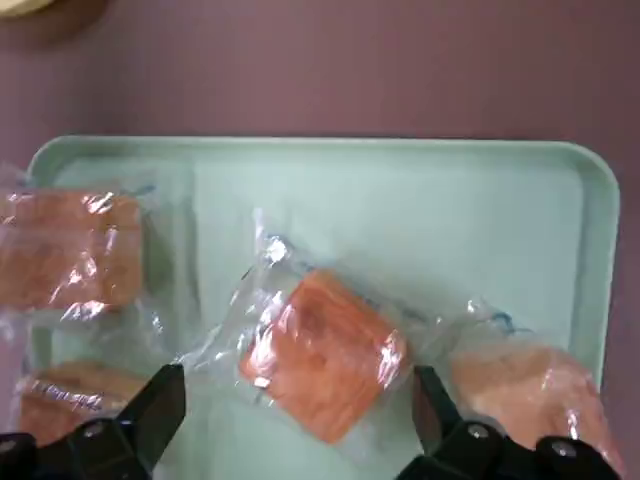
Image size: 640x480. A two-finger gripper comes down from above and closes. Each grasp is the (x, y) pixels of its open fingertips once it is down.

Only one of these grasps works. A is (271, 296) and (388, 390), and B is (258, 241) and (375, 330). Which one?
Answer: A

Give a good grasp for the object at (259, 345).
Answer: [[278, 292], [367, 412]]

